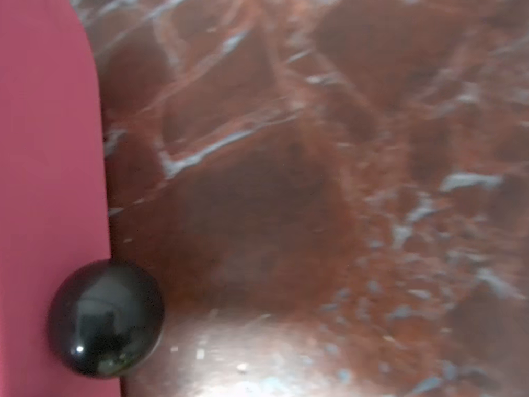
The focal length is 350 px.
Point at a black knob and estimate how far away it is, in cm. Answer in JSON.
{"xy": [106, 314], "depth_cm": 9.0}
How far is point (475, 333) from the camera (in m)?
0.105
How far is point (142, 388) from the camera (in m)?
0.132
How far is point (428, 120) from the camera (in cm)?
10.3
